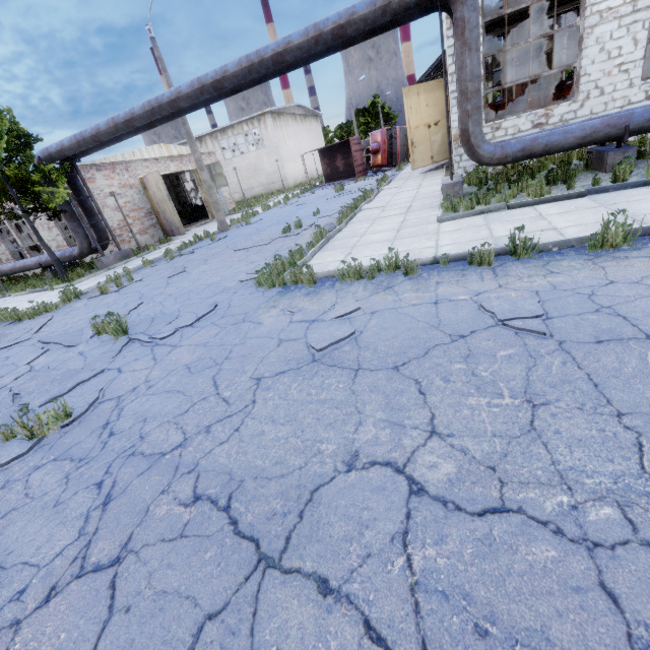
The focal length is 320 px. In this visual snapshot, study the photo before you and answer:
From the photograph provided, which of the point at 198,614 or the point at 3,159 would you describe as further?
the point at 3,159

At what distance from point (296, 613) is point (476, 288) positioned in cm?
410

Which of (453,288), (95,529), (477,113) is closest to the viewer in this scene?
(95,529)

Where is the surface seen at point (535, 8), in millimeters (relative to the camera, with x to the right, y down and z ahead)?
(14215, -21340, 21922)

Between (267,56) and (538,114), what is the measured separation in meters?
9.51

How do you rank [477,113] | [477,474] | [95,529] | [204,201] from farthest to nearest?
[204,201], [477,113], [95,529], [477,474]

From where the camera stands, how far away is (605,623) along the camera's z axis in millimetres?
1411

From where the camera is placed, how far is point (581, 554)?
1.64m

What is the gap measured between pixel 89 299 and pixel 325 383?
10549mm

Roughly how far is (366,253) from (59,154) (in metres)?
14.4

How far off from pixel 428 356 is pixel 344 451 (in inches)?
55.1

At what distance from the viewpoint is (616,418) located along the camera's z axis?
2246 millimetres

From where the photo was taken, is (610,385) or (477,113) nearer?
(610,385)

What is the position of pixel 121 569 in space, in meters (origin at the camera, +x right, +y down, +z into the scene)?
(-1.36, 1.63, 2.17)

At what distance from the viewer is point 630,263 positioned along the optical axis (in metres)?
4.06

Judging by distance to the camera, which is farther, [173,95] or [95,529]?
[173,95]

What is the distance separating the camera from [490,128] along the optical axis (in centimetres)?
1216

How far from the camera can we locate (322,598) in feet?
5.73

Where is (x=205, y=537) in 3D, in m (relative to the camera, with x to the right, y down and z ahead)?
(-0.82, 1.45, 2.22)

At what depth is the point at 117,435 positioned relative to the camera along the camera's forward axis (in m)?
3.53

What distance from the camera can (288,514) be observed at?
2.22 metres

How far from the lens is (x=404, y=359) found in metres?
3.46

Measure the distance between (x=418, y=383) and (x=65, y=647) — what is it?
116 inches
